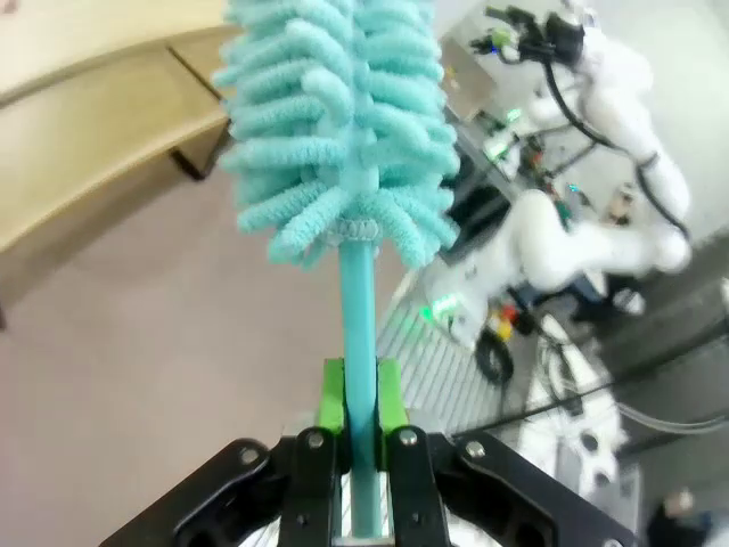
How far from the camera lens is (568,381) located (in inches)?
47.10

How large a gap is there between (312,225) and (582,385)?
1414mm

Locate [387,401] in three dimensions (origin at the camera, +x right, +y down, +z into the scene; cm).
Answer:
(0.7, 3.7, 12.3)

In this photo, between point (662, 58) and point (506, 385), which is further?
point (662, 58)

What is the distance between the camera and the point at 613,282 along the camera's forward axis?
88.98 inches

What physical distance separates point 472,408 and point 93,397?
0.901 meters

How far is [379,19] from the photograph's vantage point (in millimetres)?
99

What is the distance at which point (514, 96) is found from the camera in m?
2.697

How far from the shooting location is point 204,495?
0.087 m

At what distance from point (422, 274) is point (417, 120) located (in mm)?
1066

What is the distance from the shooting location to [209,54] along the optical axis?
0.569 meters

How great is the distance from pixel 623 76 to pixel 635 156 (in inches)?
6.07

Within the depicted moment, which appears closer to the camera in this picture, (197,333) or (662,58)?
(197,333)

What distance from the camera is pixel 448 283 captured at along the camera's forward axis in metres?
1.069

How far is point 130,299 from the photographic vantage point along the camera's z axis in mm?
506

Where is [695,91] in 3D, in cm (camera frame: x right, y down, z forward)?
(271.4, -154.2, 234.7)

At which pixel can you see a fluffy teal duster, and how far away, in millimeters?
(342, 127), 101 millimeters

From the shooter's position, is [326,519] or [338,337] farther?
[338,337]
